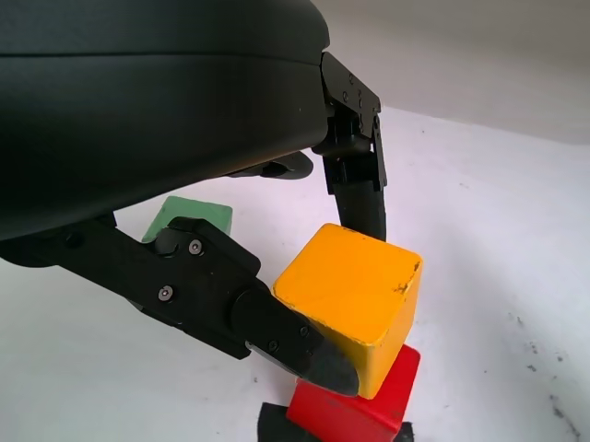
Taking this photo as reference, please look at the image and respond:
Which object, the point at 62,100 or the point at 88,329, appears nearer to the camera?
the point at 62,100

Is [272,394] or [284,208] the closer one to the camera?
[272,394]

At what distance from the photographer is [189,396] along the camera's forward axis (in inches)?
7.26

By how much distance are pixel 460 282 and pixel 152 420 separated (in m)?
0.254

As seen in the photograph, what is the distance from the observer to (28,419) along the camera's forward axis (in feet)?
0.536

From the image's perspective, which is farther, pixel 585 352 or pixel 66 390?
pixel 585 352

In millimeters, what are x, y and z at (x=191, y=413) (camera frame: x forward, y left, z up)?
(178, 51, -98)

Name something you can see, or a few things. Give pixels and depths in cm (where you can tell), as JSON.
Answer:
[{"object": "red block", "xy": [360, 410], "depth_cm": 15.9}, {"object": "yellow block", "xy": [355, 304]}, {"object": "green block", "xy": [200, 208], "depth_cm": 22.3}]

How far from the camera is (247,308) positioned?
88 millimetres

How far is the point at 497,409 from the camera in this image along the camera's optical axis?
227mm

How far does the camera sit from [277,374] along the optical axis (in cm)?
19.8

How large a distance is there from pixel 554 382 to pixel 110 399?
28.5cm

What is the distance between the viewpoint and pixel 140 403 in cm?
17.8

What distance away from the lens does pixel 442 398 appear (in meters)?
0.226

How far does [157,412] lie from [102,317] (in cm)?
6.7

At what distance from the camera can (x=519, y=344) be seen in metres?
0.271

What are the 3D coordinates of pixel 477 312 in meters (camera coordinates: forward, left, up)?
(0.287, -0.146, -0.076)

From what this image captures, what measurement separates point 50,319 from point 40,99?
0.202m
